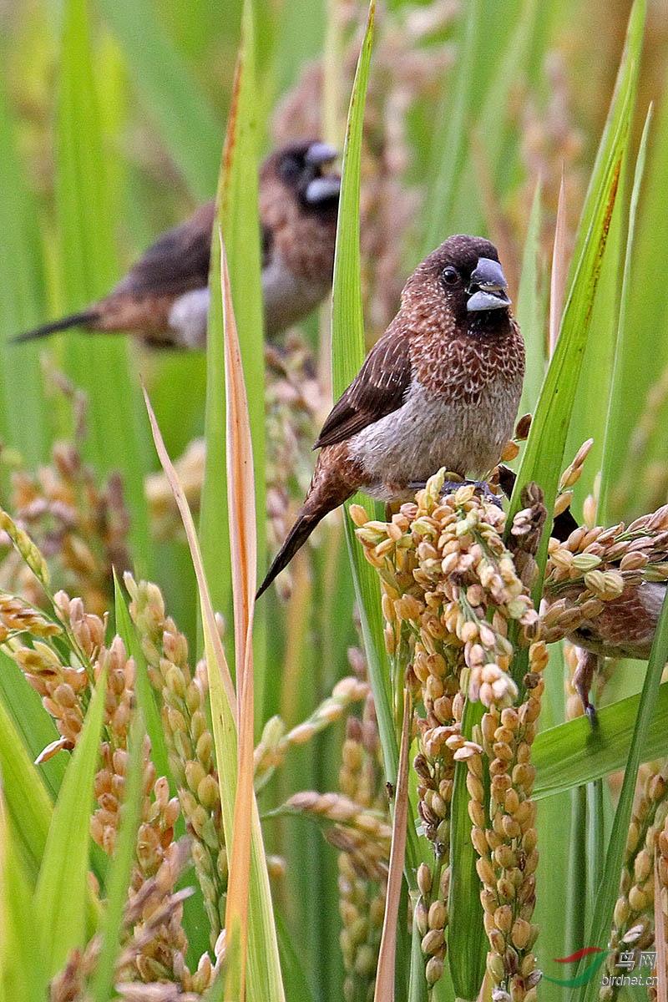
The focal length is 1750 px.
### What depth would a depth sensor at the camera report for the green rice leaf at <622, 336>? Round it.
51 cm

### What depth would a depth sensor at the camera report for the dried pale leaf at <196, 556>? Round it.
46 cm

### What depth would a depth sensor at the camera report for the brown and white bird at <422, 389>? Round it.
49 cm

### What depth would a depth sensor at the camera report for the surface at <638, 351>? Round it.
74 cm

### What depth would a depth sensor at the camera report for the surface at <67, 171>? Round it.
76 cm

